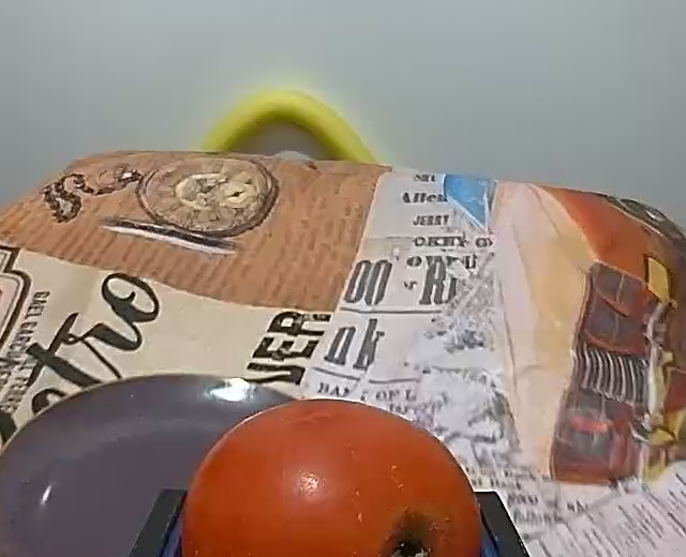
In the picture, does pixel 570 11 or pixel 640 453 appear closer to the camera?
pixel 640 453

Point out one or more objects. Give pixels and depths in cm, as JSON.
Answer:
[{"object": "red tomato", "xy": [333, 542], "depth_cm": 8.6}, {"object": "grey-purple plate", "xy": [98, 470], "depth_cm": 31.9}, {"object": "printed cloth", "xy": [612, 497], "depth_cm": 31.0}]

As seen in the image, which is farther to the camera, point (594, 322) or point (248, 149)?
point (248, 149)

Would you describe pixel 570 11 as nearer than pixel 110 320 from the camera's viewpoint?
No

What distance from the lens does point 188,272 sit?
0.521 m

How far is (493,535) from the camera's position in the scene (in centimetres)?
9.9

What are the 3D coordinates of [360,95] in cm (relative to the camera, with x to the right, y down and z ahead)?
(3.6, -36.9, 130.5)

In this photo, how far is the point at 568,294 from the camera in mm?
454

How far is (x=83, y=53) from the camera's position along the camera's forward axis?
51.81 inches

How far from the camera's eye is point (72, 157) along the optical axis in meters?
1.432

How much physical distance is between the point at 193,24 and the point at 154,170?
0.783m

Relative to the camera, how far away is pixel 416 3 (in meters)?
1.207

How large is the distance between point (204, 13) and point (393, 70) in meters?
0.400

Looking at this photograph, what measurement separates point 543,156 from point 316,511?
132.4 cm

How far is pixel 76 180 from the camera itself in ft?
1.940

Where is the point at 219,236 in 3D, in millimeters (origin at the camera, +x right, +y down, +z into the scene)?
(-106, -37, 563)

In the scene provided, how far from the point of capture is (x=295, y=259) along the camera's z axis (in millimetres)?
542

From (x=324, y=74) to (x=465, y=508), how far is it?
127.7 cm
